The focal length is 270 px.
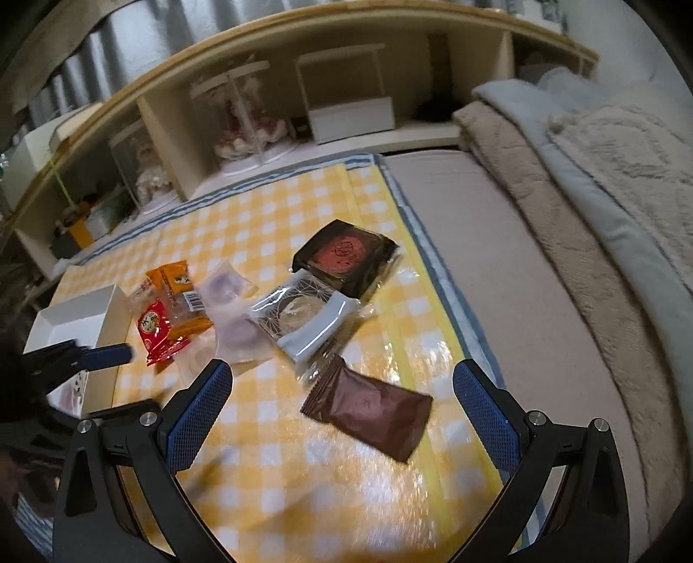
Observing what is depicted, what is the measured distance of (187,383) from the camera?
8.42 inches

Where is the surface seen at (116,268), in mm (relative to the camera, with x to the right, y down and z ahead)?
(-402, -30, 354)

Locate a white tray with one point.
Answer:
(108, 312)

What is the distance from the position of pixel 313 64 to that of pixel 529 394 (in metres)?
0.604

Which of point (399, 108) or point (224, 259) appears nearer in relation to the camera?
point (224, 259)

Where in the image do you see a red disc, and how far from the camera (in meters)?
[347,256], 0.240 meters

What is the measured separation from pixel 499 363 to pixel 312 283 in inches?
6.84

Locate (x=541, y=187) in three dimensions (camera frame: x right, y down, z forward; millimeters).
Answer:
(237, -115, 235)

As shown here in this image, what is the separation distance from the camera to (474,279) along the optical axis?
0.245 m

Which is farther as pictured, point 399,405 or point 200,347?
point 200,347

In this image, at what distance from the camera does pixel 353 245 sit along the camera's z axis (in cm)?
24.6

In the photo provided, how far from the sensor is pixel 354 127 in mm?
455

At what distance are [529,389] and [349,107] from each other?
1.691 ft

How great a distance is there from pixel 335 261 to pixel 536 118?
0.322 meters

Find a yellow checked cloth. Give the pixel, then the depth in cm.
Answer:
(277, 217), 33.1 cm

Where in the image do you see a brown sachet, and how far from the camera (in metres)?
(368, 407), 0.171 metres

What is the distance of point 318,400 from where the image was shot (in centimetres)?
18.5

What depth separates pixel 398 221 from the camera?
29.4 centimetres

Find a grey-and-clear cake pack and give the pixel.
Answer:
(303, 316)

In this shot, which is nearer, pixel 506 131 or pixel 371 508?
pixel 371 508

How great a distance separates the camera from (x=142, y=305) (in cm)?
25.5

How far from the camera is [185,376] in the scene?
0.218m
